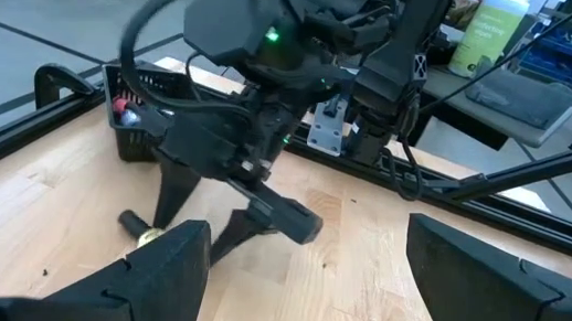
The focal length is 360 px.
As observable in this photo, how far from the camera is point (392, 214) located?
1.541ft

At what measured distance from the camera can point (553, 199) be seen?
2.593 meters

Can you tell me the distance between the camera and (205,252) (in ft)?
0.316

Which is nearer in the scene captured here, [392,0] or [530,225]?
[392,0]

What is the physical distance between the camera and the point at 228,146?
24.0 cm

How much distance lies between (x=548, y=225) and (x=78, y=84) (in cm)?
68.8

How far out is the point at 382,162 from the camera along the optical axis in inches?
20.93

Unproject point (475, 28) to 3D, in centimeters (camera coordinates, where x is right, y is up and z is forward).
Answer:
(49.2, 34.5, 94.4)

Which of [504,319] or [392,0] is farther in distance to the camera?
[392,0]

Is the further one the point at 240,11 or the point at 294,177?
the point at 294,177

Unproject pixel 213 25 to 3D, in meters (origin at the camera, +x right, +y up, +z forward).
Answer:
(-0.045, 0.084, 0.221)

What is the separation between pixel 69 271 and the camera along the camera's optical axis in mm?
268

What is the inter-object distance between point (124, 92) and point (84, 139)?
3.97 inches

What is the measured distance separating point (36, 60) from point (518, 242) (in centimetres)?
267.8

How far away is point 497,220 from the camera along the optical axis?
1.691 ft

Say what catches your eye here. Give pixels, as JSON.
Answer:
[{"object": "dark basket", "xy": [139, 116]}]

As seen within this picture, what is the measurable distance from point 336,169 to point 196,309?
44.1cm

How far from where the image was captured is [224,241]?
0.292m
